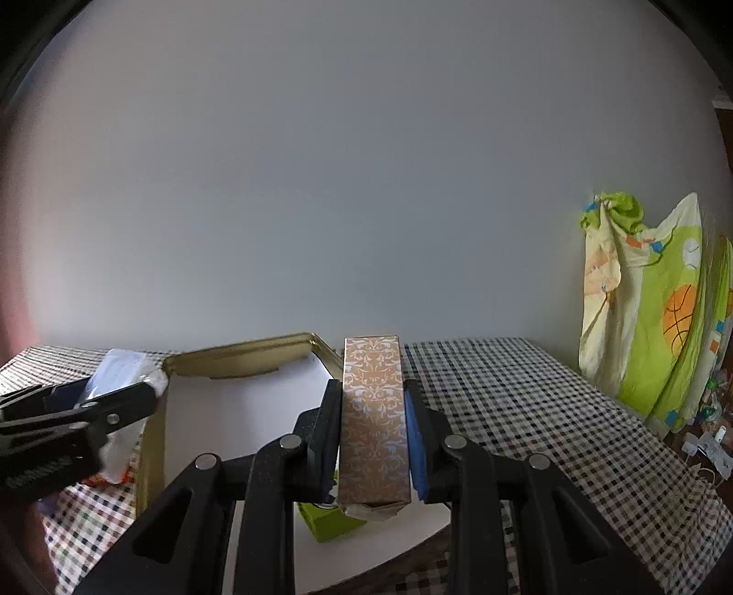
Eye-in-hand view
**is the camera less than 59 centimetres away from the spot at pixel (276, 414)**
yes

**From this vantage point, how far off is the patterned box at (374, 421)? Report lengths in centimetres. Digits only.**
9.7

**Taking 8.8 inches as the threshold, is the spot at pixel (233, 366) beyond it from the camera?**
yes

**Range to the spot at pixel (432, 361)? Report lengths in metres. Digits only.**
0.385

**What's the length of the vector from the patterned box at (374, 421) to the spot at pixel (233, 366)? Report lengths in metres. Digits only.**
0.268

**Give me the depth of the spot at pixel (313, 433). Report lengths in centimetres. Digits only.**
8.1

